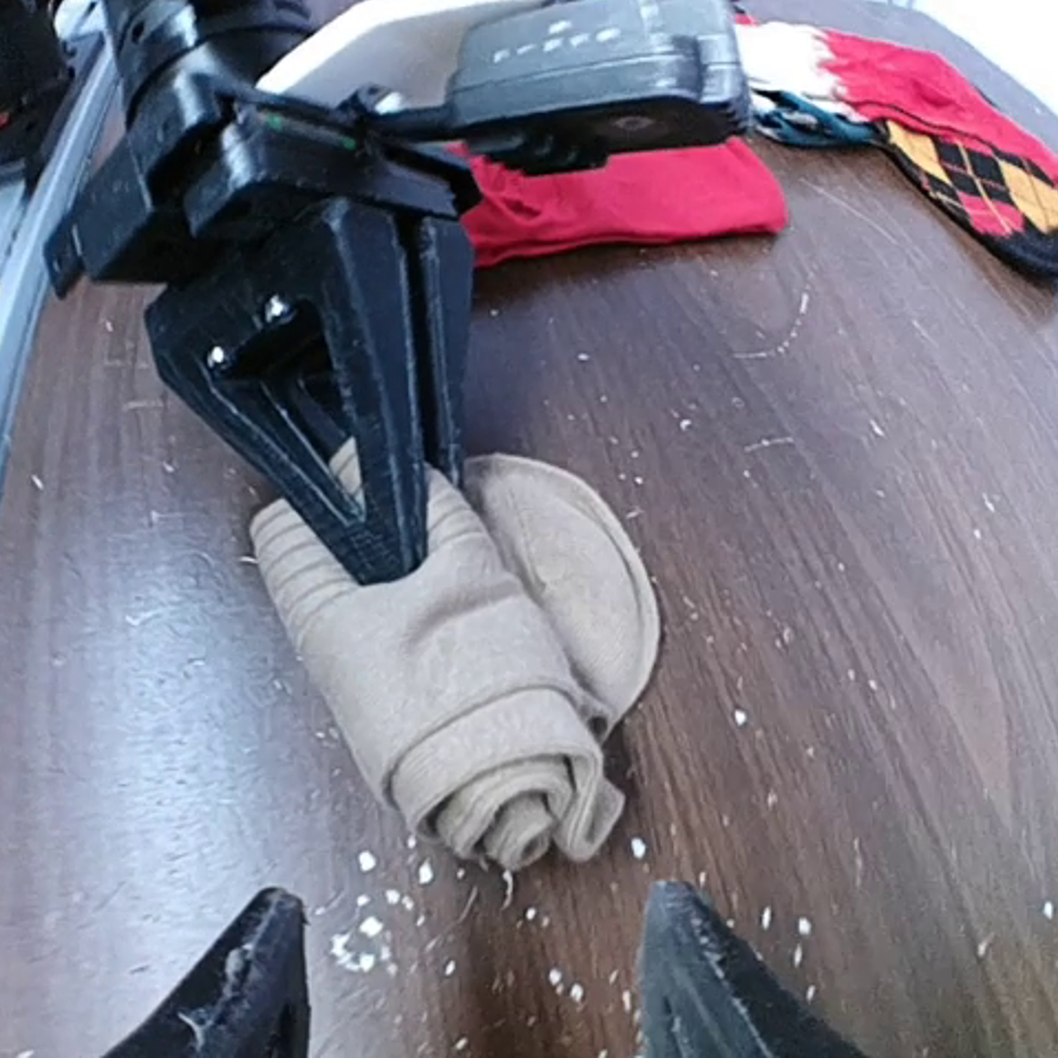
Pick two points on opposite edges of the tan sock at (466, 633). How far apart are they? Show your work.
Actual size ≈ 8.2 cm
Opposite edges: (432, 473), (517, 866)
Size in pixels = √((517 - 432)² + (866 - 473)²) = 402 px
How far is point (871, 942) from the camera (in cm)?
14.1
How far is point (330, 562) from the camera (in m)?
0.16
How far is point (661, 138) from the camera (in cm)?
12.5
